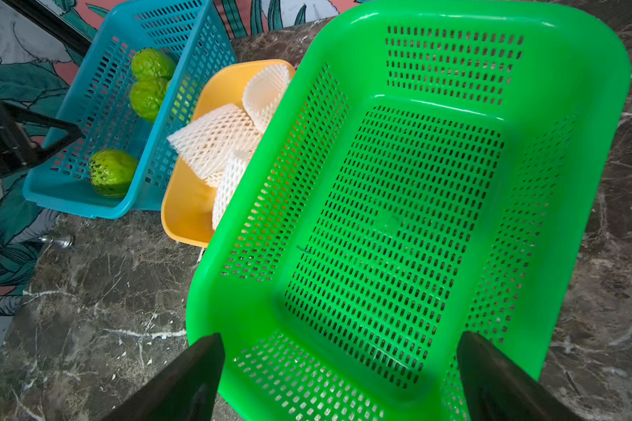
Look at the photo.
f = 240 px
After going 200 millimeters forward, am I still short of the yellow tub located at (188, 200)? yes
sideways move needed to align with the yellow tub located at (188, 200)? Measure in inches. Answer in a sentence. To line the gripper up with the yellow tub located at (188, 200), it needs to move 8.4 inches left.
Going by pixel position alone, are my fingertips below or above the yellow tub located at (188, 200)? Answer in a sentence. In the image, the fingertips are below the yellow tub located at (188, 200).
